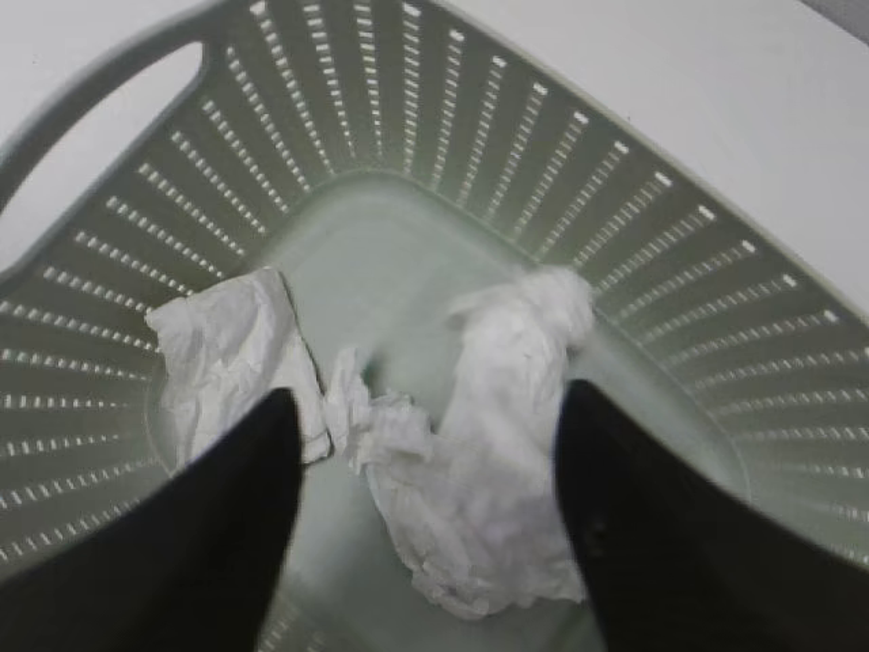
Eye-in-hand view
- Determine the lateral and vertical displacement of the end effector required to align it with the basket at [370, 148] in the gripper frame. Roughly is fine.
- 0.02 m left and 0.03 m up.
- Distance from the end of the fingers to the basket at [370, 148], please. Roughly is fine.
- 0.11 m.
